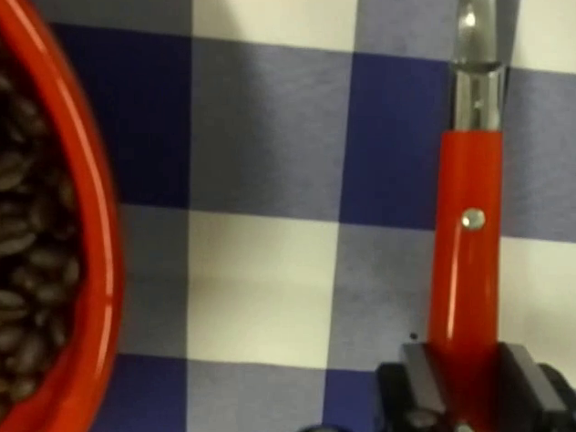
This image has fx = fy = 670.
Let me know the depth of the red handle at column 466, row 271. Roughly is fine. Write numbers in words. sixteen centimetres
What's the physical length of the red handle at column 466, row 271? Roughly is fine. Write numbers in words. seven centimetres
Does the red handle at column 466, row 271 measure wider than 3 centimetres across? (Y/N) N
